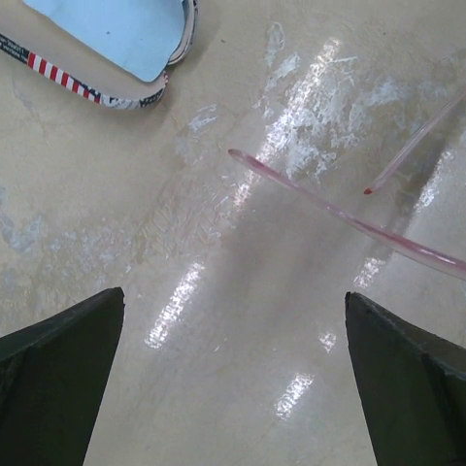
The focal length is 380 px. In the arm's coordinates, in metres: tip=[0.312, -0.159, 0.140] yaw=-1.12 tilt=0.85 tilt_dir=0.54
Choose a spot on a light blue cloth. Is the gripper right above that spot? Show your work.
Light blue cloth: at (136, 34)
Where the gripper would land: (257, 270)
Gap right in the picture ≈ -0.084 m
Gap up in the picture ≈ 0.165 m
Picture right, in the arm's axes = (cos(yaw), sin(yaw)) = (cos(-1.12), sin(-1.12)) = (0.436, -0.900)
Picture up, in the arm's axes = (-sin(yaw), cos(yaw)) = (0.900, 0.436)
Move = gap right * picture right + gap up * picture up = -0.084 * (0.436, -0.900) + 0.165 * (0.900, 0.436) = (0.112, 0.148) m
Target = tip + move = (0.312, -0.159) + (0.112, 0.148) = (0.424, -0.011) m
Distance to move = sqrt(0.112^2 + 0.148^2) = 0.186 m
Lined up (within 0.02 m)? 0.186 >= 0.02, so no
